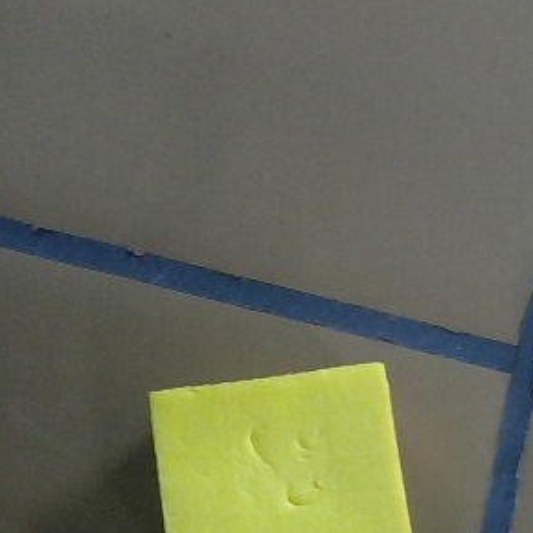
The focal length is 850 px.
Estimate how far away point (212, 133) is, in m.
0.29
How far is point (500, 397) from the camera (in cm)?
28.1
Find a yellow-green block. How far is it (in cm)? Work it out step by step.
Position in the image: (280, 465)
Edges: (166, 519), (400, 480)
Span in pixels = √((400 − 166)² + (519 − 480)²) = 237 px
Physical span ≈ 5.8 cm
Distance = focal length × physical span / span in pixels = 850 × 5.8 / 237 = 20.8 cm
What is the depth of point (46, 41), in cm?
28.6
